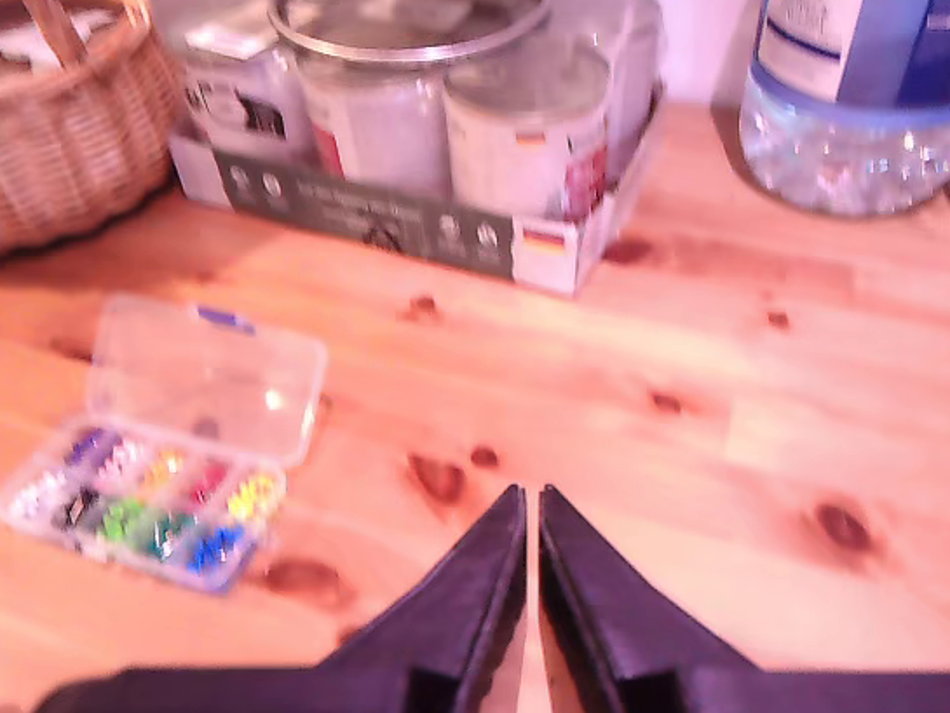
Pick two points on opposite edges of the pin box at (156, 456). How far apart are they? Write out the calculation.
Actual size ≈ 13.0 cm
Opposite edges: (118, 560), (211, 310)
Apparent size = √((211 − 118)² + (560 − 310)²) = 267 px
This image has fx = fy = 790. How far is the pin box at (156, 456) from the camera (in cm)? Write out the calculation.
Depth = focal length × actual size / apparent size = 790 × 13.0 / 267 = 38.5 cm
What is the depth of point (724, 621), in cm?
34.3
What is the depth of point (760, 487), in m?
0.393
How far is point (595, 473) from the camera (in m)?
0.401
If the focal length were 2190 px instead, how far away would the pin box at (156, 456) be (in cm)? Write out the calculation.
Depth = focal length × actual size / apparent size = 2190 × 13.0 / 267 = 106.6 cm
